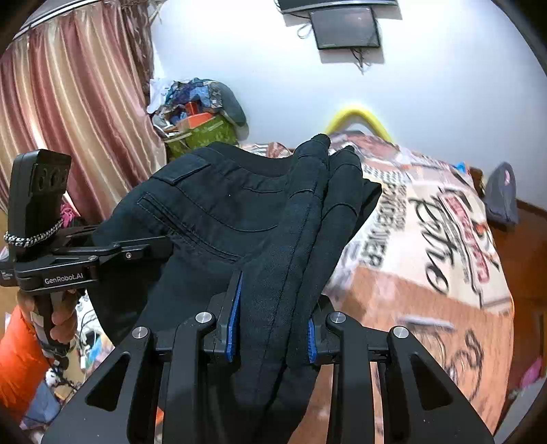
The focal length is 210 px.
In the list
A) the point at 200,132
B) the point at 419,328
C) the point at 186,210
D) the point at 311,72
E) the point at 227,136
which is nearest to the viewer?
the point at 186,210

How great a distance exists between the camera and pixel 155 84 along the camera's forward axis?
1441 millimetres

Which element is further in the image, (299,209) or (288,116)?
(288,116)

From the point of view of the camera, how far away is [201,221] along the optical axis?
0.173m

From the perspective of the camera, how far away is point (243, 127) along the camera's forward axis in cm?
168.9

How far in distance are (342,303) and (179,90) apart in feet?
6.260

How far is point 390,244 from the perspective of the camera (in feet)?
1.051

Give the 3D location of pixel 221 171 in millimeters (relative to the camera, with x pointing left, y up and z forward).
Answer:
(50, 49, 196)

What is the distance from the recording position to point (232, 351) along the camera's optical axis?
63 mm

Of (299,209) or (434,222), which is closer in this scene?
(299,209)

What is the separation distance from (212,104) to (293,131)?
666mm

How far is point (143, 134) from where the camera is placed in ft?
4.644

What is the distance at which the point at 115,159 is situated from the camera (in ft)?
4.118

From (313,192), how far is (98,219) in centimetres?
166.5

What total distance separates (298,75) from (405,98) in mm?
738

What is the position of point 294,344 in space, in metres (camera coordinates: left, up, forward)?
(-0.009, -0.051, 0.077)

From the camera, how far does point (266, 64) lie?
1232mm

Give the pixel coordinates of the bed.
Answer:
(428, 239)
